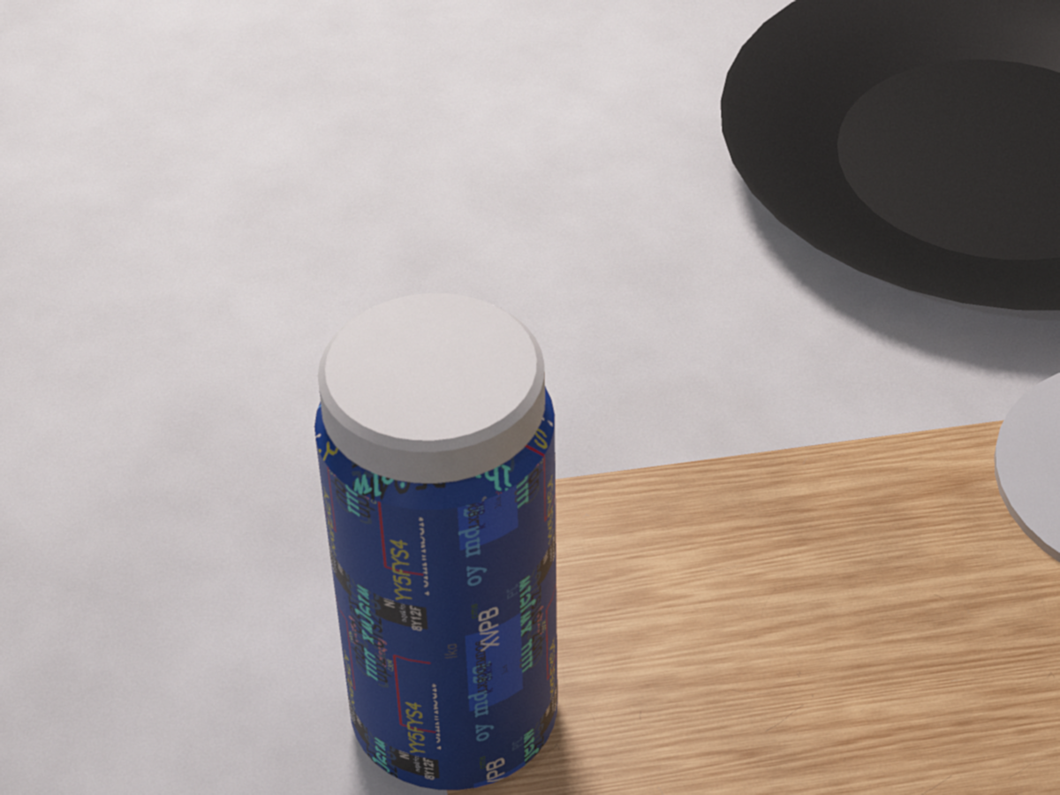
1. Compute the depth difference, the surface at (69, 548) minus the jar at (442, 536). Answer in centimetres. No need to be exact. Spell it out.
Fifteen centimetres.
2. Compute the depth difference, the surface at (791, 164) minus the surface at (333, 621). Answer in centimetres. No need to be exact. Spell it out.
Fourteen centimetres.
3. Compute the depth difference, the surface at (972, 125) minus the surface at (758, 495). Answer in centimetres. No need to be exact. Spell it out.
Thirteen centimetres.
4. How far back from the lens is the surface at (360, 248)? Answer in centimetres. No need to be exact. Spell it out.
Seventy-eight centimetres.
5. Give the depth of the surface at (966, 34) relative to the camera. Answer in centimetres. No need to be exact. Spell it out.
Eighty-five centimetres.
